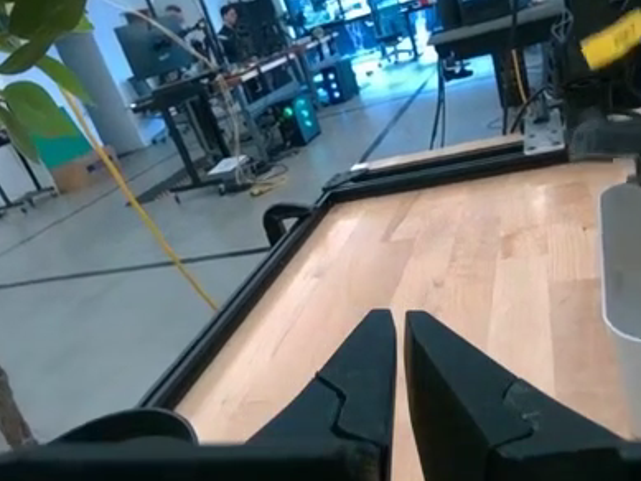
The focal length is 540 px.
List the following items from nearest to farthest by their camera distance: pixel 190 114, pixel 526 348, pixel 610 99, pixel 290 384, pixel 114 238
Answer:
pixel 526 348 → pixel 290 384 → pixel 610 99 → pixel 114 238 → pixel 190 114

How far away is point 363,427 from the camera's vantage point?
0.200 ft

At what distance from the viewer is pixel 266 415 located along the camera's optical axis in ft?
1.326

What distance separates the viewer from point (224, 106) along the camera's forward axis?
14.792 feet

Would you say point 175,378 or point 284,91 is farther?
point 284,91

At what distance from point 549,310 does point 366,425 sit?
15.06 inches

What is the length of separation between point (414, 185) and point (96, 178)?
612.3 centimetres

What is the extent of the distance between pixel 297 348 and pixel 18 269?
448.6 centimetres

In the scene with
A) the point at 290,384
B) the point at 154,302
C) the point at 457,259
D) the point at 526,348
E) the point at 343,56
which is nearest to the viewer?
the point at 526,348

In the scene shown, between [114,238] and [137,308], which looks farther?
[114,238]

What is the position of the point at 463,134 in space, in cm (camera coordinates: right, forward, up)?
(89.3, 327.8, 66.1)

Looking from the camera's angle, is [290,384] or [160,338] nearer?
[290,384]

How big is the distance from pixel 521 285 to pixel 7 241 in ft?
18.177

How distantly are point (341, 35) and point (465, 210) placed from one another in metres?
4.942

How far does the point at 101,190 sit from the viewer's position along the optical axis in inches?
229.88

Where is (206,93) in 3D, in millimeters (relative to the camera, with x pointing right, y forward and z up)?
(-914, 4386, 1191)

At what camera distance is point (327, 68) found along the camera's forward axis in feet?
17.366

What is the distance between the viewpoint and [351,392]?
0.229 ft

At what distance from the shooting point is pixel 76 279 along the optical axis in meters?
3.675

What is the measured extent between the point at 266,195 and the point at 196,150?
4.521 ft

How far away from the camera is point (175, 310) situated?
8.950ft

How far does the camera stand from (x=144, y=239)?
13.101ft

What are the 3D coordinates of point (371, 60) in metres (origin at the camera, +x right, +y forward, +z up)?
(0.506, 5.240, 1.773)
